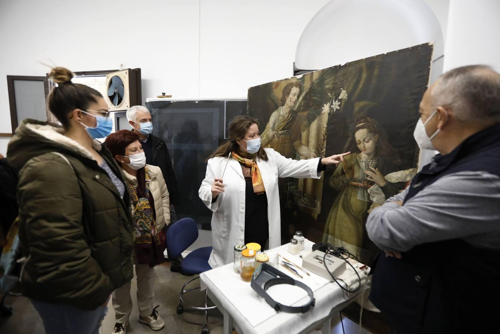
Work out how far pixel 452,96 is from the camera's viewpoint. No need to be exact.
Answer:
82 cm
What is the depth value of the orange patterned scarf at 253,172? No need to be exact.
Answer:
155 cm
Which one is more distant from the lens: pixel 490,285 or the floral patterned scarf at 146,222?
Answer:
the floral patterned scarf at 146,222
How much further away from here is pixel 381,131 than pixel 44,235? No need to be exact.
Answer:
42 cm
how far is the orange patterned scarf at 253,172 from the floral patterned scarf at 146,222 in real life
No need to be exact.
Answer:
67 cm
